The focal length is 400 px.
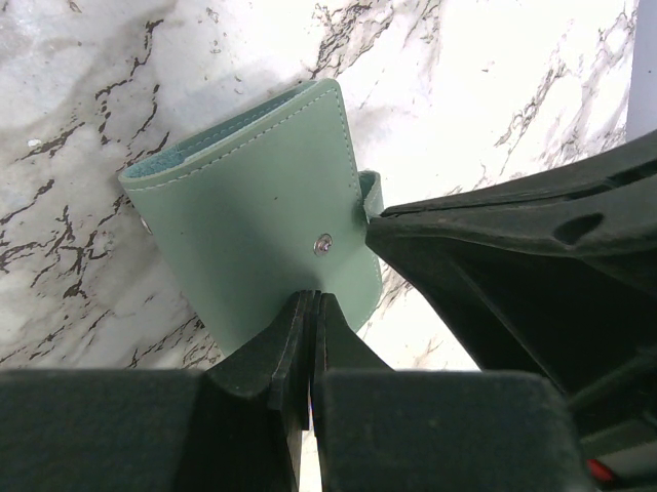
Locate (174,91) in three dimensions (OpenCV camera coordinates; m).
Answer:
(-0.046, -0.047, 0.117)

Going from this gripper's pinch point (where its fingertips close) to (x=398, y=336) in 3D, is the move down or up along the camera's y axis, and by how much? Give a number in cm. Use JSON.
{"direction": "down", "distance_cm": 3.2}

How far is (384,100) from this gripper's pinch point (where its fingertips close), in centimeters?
9.4

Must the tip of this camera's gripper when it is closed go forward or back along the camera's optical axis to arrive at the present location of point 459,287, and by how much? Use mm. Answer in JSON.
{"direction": "back", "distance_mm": 23}

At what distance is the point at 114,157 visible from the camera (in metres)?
0.111

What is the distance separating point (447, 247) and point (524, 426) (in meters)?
0.090

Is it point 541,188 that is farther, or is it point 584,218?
point 541,188

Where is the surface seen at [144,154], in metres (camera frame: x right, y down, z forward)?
(-0.054, -0.028, 0.116)

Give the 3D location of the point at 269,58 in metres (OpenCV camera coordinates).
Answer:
(-0.021, -0.064, 0.134)

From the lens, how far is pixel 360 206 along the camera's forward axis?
0.158 meters

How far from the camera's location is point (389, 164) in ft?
0.624

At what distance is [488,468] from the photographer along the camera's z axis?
0.029 metres

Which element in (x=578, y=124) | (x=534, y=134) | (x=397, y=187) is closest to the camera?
(x=397, y=187)

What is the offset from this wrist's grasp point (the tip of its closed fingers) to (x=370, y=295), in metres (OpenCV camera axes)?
(0.024, 0.002, 0.034)

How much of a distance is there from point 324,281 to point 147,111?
0.083 m

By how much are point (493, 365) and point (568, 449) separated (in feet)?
0.323

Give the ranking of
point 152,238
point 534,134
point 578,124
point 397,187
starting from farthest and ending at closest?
point 578,124 > point 534,134 > point 397,187 > point 152,238

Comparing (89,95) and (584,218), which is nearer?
(584,218)

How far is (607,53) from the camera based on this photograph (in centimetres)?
34.1

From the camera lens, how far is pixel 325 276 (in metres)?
0.155

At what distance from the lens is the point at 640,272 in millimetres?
68

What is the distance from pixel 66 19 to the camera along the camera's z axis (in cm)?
9.6

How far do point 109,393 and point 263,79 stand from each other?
0.405 ft

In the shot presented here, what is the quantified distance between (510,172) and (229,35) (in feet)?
0.724

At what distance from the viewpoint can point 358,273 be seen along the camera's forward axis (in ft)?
0.558

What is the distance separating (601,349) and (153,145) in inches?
5.08
